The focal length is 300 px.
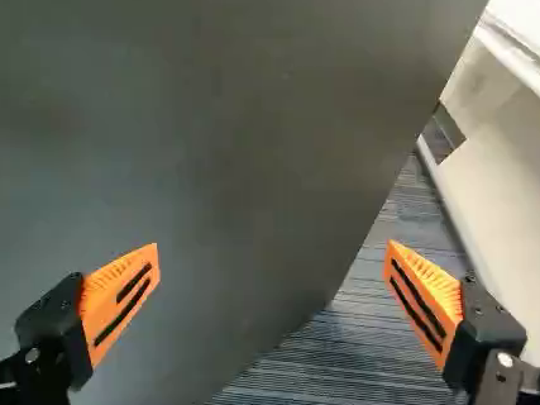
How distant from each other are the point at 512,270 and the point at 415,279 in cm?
117.8

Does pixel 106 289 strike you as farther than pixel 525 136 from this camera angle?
No

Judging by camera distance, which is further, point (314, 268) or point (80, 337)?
point (314, 268)

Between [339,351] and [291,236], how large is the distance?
0.66 m

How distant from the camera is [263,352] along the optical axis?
0.94 m

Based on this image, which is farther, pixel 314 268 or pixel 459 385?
pixel 314 268

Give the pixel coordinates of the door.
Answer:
(141, 106)

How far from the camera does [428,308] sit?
0.456 feet

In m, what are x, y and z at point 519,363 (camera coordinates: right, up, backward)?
(0.088, -0.057, -0.110)

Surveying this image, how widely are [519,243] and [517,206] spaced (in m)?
0.13

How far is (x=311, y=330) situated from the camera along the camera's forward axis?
99.8cm

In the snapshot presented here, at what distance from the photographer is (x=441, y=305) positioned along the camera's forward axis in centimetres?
12.8

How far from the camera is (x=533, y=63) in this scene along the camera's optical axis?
34.61 inches

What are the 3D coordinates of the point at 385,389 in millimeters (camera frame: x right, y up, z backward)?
(331, -537, -912)

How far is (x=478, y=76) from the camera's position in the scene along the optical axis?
1.55 meters

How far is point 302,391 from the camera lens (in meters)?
0.89

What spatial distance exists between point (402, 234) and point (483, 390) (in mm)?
1293

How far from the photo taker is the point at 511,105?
1161 mm
